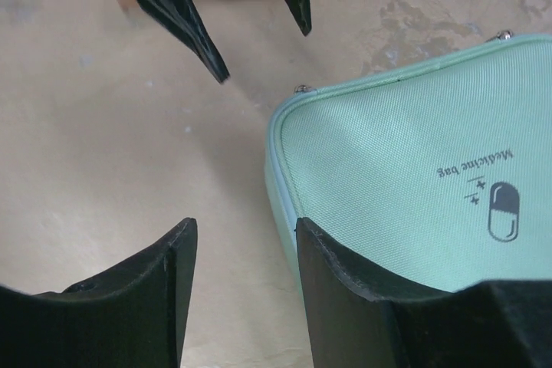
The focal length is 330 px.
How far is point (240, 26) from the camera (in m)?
0.378
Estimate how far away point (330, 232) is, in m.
0.211
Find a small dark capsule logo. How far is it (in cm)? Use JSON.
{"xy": [504, 195], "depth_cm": 21.2}
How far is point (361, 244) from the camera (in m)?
0.208
